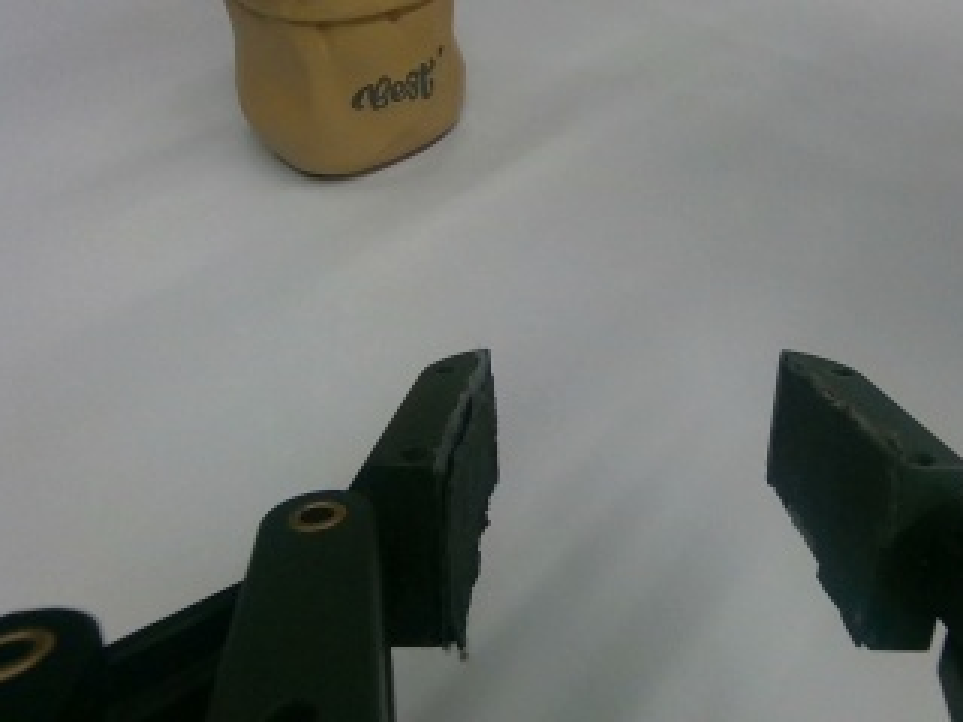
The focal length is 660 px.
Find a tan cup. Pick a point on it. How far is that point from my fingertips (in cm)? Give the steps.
Where the fingertips would meet: at (633, 404), depth ≈ 11.4 cm
Tan cup: at (350, 64), depth ≈ 21.6 cm
Ahead = object depth - fingertip depth = 21.6 - 11.4 = 10.2 cm
Right of the fingertips ≈ -8.5 cm
Down from the fingertips ≈ -10.6 cm
Straight-line distance = √(ahead² + right² + down²) = √(10.2² + (-8.5)² + (-10.6)²) = 17.0 cm
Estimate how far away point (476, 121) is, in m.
0.28
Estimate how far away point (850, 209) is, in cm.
27.2
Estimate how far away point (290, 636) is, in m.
0.05
